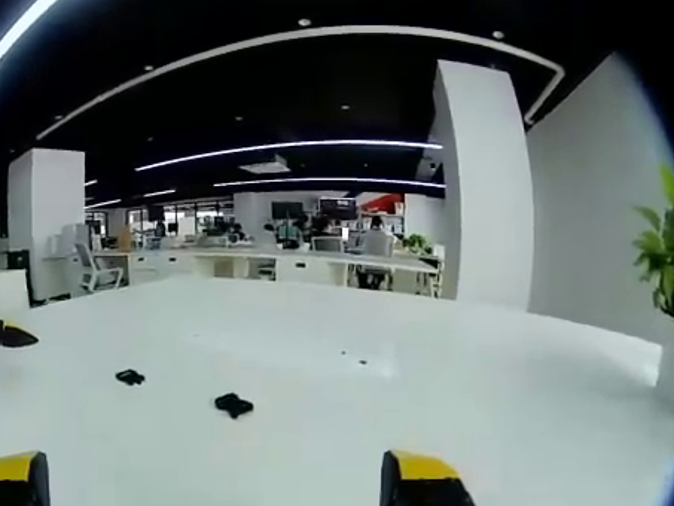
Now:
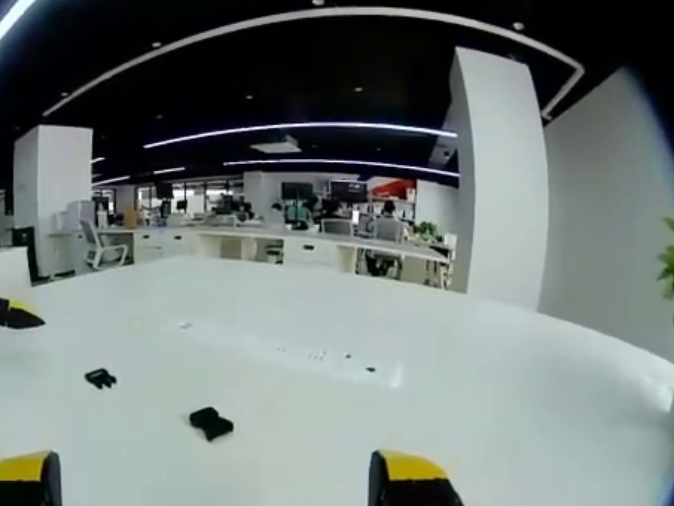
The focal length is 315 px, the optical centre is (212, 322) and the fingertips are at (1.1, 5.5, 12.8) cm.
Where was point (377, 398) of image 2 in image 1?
[379, 394]
